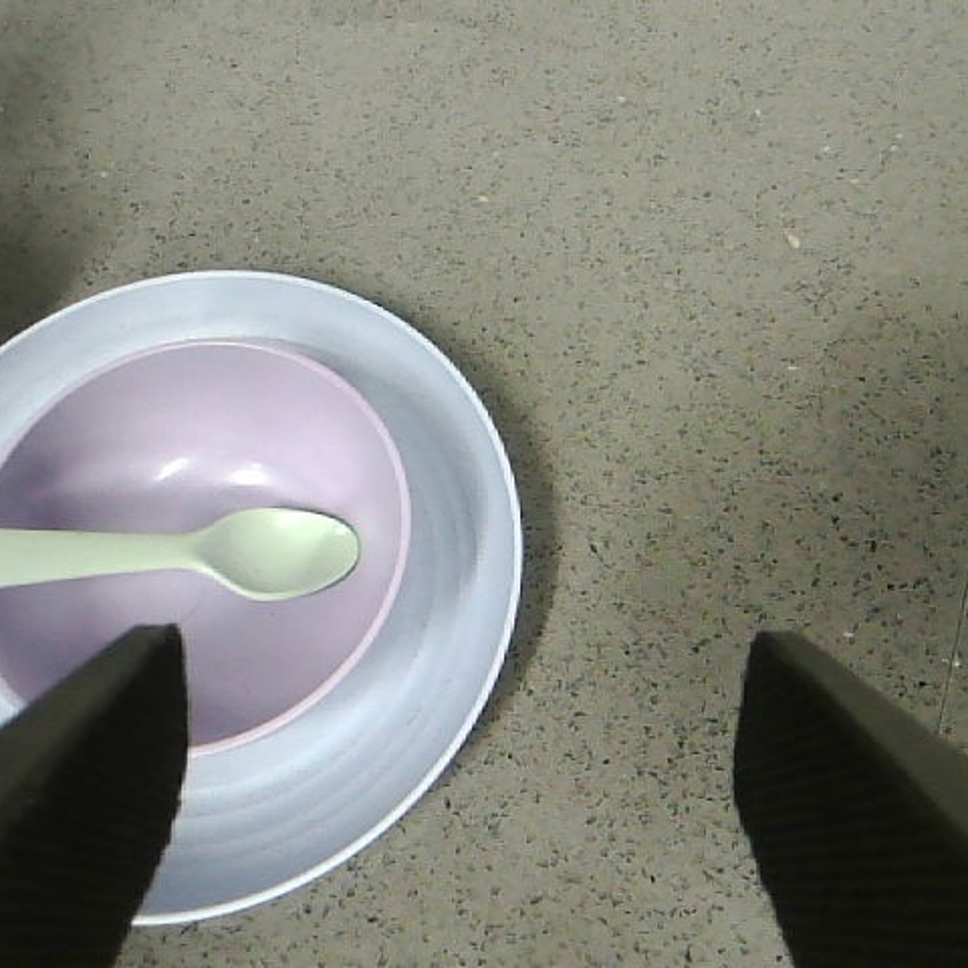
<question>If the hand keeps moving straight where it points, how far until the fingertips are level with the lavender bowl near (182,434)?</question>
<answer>23.5 cm</answer>
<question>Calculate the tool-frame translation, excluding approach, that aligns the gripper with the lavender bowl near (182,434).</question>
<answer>10.1 cm left; 5.1 cm down</answer>
